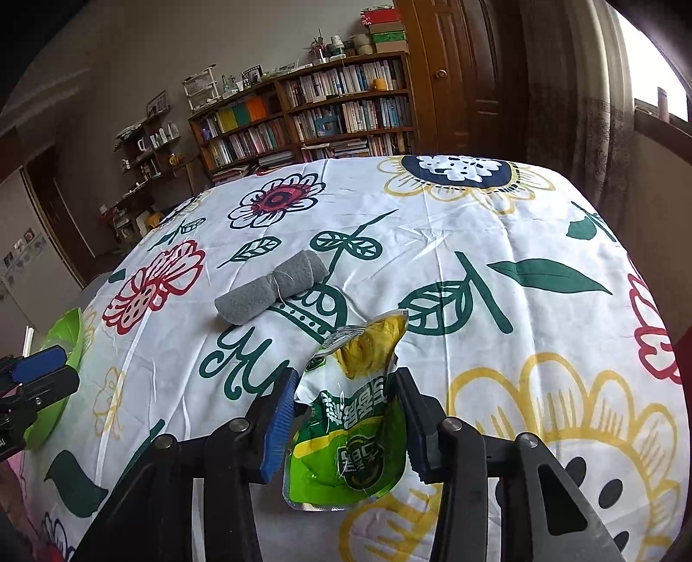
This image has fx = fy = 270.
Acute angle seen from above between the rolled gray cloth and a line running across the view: 27°
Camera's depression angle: 42°
